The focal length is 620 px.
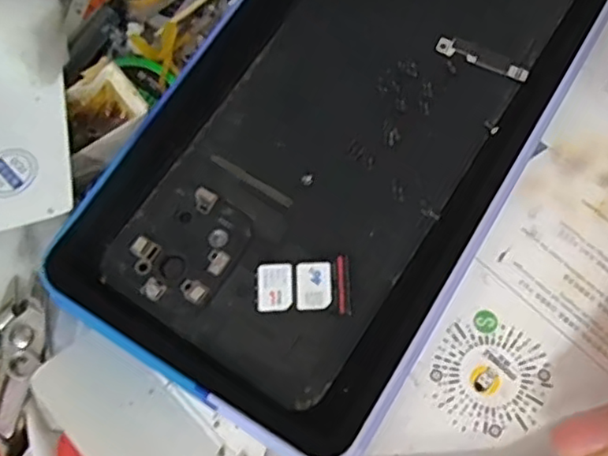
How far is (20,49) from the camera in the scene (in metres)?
0.175

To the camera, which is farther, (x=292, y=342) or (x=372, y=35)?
(x=372, y=35)

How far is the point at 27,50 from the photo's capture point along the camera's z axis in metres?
0.175

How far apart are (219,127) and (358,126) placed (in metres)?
0.041

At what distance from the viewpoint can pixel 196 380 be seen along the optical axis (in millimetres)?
154

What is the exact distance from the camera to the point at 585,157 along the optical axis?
18.3 centimetres

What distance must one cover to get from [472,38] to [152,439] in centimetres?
14.6

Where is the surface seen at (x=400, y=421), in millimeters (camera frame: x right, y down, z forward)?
(25, 51, 162)

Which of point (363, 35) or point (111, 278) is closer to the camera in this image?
point (111, 278)

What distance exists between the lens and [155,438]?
0.160 meters

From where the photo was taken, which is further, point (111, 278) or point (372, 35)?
point (372, 35)

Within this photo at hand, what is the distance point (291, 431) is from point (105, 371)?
0.177ft

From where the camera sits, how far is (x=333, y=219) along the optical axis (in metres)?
0.172

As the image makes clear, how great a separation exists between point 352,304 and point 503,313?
0.042 metres

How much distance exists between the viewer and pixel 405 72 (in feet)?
0.605

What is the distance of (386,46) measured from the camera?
0.188 metres

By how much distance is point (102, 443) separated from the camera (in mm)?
155

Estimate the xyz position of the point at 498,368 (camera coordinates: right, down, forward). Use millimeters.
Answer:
(52, 37, 164)

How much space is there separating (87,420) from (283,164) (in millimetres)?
85

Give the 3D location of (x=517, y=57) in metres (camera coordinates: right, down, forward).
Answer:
(0.064, -0.051, 0.186)

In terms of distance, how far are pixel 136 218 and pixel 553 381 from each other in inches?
4.78
